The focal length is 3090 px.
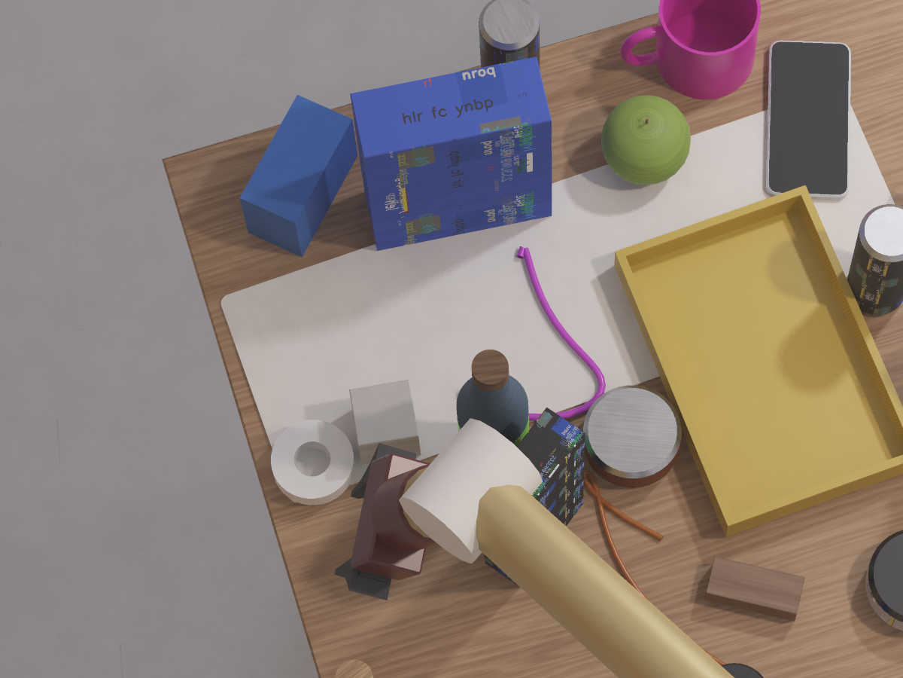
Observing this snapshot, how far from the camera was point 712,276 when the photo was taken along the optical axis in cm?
274.2

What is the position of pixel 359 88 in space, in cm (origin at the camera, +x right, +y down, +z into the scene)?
(-11.2, -30.5, 377.1)

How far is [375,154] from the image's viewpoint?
2.572 metres

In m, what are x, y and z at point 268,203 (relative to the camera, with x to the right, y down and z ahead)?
(-0.160, -0.119, 2.700)

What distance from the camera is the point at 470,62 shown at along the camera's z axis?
3778mm

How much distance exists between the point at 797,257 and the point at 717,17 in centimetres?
24.6

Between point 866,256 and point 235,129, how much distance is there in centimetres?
130.6

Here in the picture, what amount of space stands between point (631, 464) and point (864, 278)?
25.7 centimetres

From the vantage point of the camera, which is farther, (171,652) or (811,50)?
(171,652)

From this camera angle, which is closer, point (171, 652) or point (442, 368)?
point (442, 368)

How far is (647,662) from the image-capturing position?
85.34 inches

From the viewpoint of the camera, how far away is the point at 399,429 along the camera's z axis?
265.0 centimetres

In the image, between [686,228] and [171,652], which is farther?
[171,652]

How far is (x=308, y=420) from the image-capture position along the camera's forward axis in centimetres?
269.0

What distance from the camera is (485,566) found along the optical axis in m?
2.661

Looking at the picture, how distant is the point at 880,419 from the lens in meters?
2.691

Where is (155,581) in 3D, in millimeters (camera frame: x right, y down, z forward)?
(-341, 280, 3560)

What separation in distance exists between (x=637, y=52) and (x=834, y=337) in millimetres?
327

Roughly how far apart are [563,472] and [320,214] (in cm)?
39.1

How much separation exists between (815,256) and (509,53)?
1.077 feet

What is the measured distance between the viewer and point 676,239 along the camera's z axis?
272.8 cm
